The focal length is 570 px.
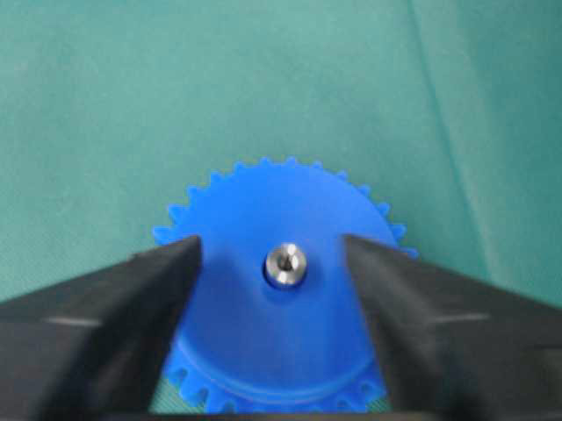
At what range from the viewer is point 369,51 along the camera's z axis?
0.242m

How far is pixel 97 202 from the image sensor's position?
210 mm

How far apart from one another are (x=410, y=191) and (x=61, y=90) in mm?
143

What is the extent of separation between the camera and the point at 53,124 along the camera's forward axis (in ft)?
0.730

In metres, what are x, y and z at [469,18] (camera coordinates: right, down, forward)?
(0.085, -0.088, 0.251)

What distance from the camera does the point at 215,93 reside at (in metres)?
0.230

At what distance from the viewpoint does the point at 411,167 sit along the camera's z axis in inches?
8.64

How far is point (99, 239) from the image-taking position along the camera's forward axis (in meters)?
0.206

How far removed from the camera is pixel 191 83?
0.760ft

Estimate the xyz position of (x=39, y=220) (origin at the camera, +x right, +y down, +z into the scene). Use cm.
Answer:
(-8.7, 0.1, 20.8)

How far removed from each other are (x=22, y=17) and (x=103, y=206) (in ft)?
0.322

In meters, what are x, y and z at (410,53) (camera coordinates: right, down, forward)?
(0.057, -0.070, 0.242)

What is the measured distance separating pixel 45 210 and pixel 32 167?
1.9 cm

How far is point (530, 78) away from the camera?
0.784 ft

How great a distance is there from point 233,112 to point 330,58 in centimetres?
4.9

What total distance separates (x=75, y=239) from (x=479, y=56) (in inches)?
7.11

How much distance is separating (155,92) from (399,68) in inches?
3.98

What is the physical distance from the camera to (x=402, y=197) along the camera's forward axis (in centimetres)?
21.3
